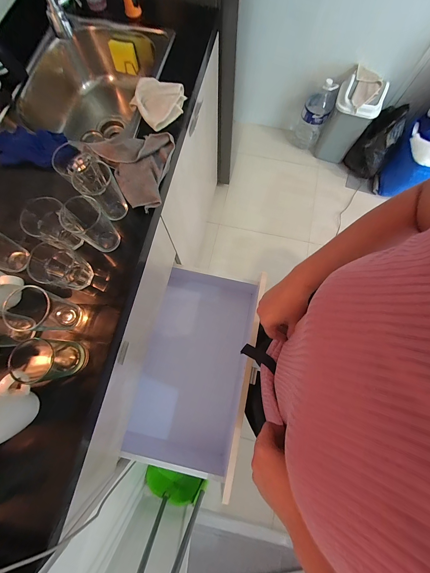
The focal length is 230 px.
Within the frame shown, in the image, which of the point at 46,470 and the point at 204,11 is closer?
the point at 46,470

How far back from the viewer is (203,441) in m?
0.844

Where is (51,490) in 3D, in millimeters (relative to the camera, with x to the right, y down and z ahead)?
(-326, 408, 459)

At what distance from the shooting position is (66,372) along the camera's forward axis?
1.437 ft

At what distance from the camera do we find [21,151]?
21.34 inches

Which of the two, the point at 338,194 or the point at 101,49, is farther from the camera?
the point at 338,194

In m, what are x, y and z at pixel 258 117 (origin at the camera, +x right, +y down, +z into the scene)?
(0.292, -1.127, 1.531)

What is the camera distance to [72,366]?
44.5 cm

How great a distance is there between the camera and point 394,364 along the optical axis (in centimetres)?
21.3

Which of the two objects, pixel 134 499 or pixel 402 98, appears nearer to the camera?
pixel 134 499

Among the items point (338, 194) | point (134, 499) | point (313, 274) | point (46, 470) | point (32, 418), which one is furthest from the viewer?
point (338, 194)

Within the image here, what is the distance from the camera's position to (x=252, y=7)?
3.087ft

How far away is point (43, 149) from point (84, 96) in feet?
1.255

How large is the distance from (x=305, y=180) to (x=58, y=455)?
5.781 feet

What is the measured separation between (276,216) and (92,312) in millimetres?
1408

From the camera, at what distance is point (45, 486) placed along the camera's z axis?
0.456 m

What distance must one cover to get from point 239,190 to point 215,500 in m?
1.707

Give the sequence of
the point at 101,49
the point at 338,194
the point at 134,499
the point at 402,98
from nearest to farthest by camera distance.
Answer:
the point at 101,49 → the point at 134,499 → the point at 402,98 → the point at 338,194

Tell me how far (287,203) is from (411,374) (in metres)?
1.552

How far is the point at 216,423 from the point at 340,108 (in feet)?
5.367

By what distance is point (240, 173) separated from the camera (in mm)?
1511

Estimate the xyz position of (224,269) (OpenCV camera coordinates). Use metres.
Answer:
(0.054, -0.094, 1.281)

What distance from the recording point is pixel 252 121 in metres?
1.565
